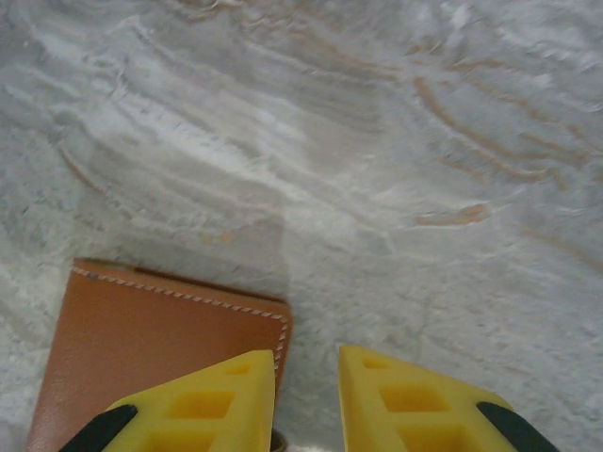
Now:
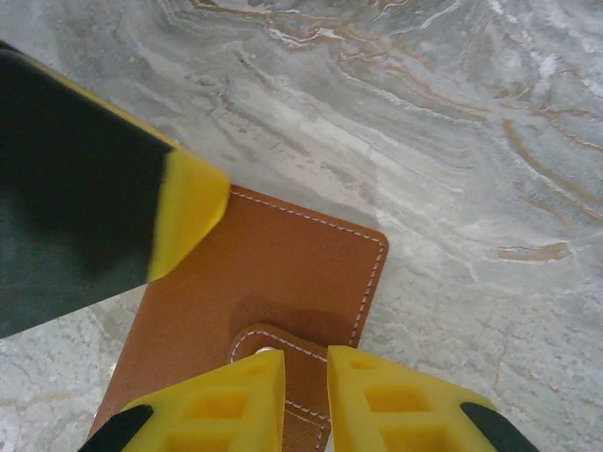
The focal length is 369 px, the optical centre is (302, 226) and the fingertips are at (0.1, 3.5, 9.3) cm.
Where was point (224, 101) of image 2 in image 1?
[124, 81]
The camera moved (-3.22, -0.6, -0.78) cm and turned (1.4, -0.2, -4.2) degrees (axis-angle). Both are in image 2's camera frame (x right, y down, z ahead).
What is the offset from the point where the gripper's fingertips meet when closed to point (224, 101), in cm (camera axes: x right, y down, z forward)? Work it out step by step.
Same point in image 1: (124, 81)
Lens distortion: small
Without the rotation = (124, 81) rotated by (-1.4, 0.2, 4.2) degrees = (138, 79)
Disparity in x = 138 - 224 = -86 px
Pixels from centre = 138 - 302 = -164 px
Depth = (focal length · move right - pixels from centre · move ahead) / disparity = (369 · (-3.22) - (-164) · (-0.78)) / (-86) = (-1188.18 - 127.92) / (-86) = -1316.1 / (-86) = 15.3 cm
Right of the camera = (x - centre x) · depth / focal length = (224 - 302) · 15.3 / 369 = -3.2 cm
Down from the camera = (y - centre y) · depth / focal length = (101 - 226) · 15.3 / 369 = -5.2 cm
From the fingertips = (right, down, depth) - fingertips = (-3.2, -5.2, 15.3) - (0.1, 3.5, 9.3) = (-3.3, -8.7, 6.0) cm
Is that point where the fingertips would close? no
